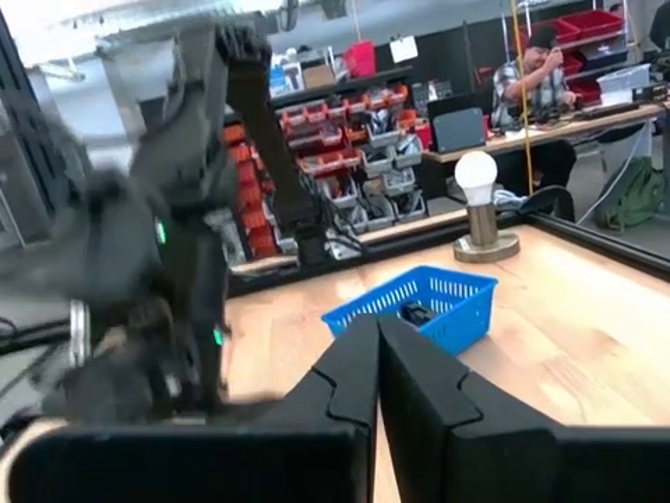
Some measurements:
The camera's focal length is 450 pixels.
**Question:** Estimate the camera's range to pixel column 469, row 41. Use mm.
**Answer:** Close to 3700 mm.

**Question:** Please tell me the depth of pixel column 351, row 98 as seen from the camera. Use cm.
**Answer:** Maybe 218.3 cm.

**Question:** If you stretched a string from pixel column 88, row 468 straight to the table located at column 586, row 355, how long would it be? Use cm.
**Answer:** ~43.9 cm

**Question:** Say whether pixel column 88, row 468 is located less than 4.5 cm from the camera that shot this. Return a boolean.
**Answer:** True

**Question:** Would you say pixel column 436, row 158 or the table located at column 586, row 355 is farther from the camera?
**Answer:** Pixel column 436, row 158, by depth.

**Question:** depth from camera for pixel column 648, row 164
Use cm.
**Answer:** Pixel column 648, row 164 sits about 255.1 cm away.

